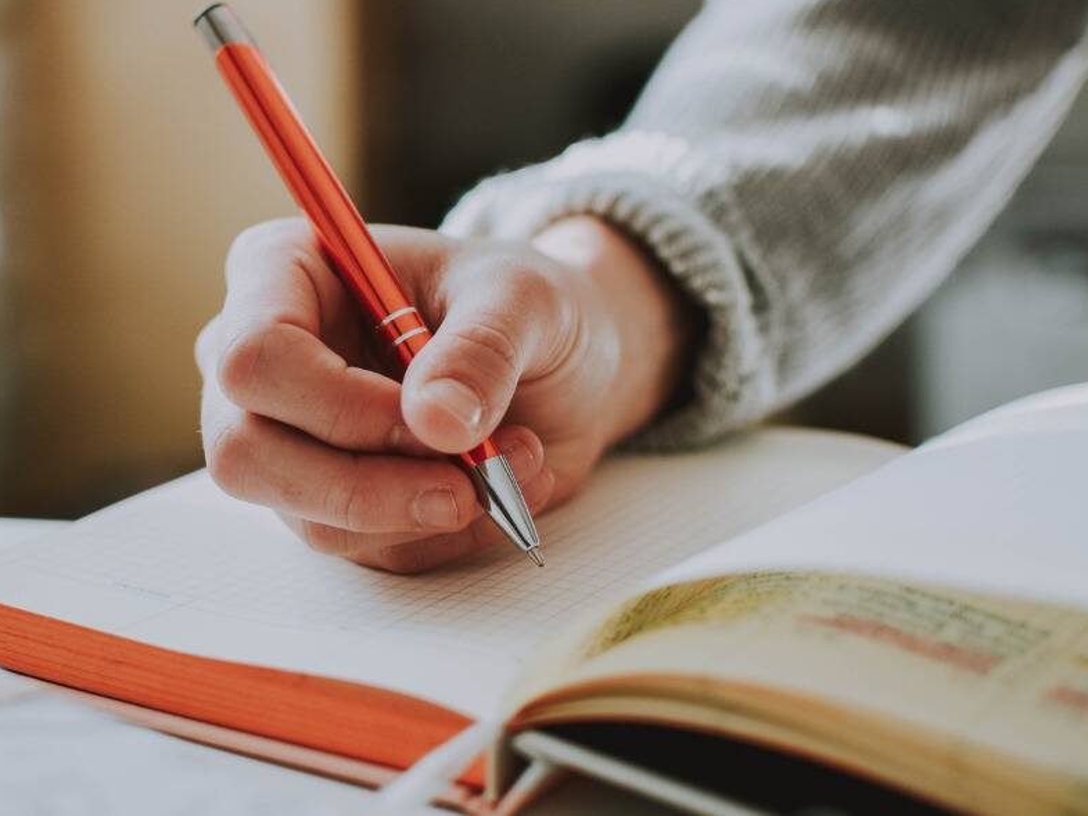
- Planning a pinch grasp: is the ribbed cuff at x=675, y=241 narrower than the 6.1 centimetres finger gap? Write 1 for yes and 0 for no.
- 0
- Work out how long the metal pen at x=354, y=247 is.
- Estimated 13.3 centimetres.
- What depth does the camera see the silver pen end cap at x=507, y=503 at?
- That's 43.2 centimetres.
